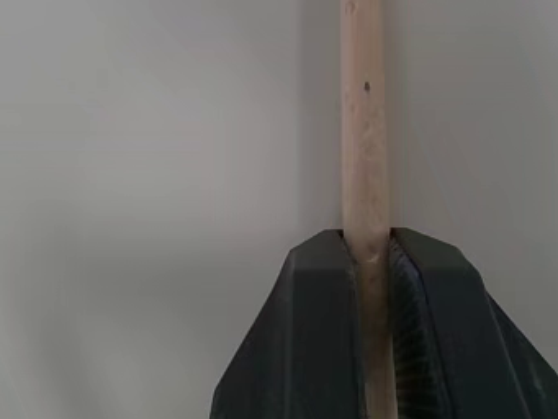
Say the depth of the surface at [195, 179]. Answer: 103mm
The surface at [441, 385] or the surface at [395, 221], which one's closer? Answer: the surface at [441, 385]
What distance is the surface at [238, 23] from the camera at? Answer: 106mm
